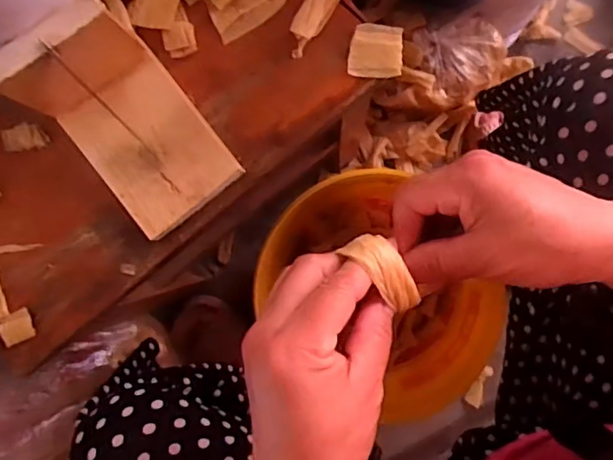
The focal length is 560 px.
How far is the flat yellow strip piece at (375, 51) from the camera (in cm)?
39.0
